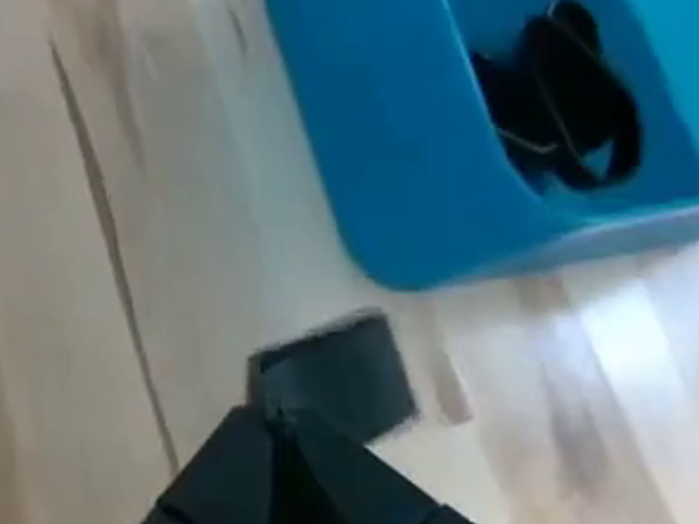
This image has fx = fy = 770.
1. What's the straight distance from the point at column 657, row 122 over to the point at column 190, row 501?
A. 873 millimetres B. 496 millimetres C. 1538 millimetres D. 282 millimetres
D. 282 millimetres
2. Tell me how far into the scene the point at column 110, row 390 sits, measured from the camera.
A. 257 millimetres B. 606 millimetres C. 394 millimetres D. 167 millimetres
D. 167 millimetres
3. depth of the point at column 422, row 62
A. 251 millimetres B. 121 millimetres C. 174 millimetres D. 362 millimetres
C. 174 millimetres
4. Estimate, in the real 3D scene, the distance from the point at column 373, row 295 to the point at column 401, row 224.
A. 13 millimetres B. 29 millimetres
B. 29 millimetres
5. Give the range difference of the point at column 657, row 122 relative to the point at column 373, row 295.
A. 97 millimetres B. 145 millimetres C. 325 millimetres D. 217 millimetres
A. 97 millimetres
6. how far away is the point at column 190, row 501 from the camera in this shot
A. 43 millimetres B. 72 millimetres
B. 72 millimetres
